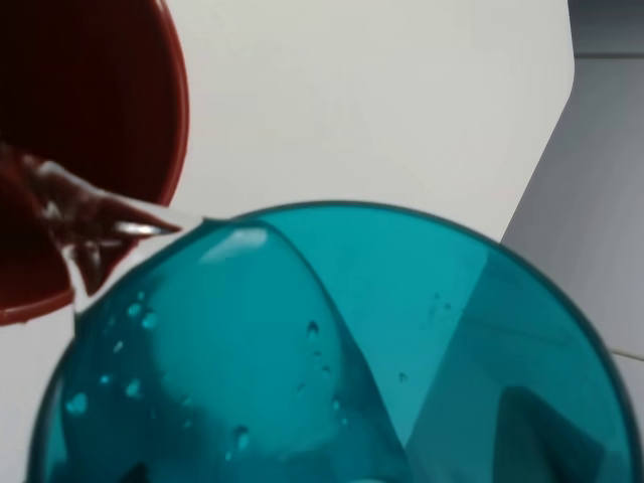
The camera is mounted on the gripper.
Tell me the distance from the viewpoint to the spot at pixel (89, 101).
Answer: The depth is 15.1 cm.
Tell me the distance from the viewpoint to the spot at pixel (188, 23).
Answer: The depth is 22.6 cm.
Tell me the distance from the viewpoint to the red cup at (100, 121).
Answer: The depth is 14.9 cm.
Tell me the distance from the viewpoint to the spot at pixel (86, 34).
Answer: The depth is 14.5 cm.
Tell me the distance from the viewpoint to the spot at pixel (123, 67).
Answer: The depth is 14.3 cm.
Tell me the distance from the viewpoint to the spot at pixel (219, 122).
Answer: The depth is 24.5 cm.
